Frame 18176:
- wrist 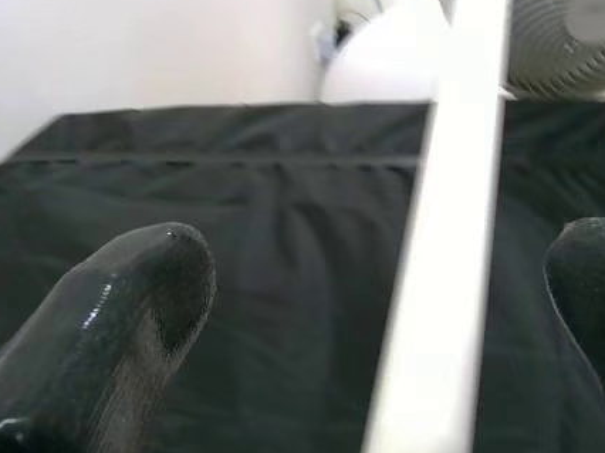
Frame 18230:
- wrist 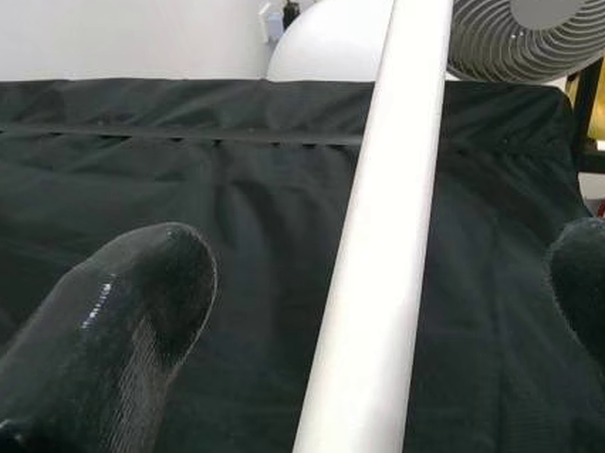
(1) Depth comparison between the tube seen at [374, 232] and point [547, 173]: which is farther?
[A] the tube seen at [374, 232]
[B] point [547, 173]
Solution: B
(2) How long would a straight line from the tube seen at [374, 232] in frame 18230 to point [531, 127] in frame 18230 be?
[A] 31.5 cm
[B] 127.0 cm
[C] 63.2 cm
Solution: A
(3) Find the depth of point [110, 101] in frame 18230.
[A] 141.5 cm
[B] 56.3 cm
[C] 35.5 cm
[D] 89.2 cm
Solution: B
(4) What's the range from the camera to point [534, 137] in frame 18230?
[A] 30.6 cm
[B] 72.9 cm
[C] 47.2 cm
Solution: C
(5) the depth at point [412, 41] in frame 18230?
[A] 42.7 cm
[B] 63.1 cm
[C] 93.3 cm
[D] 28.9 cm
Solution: D
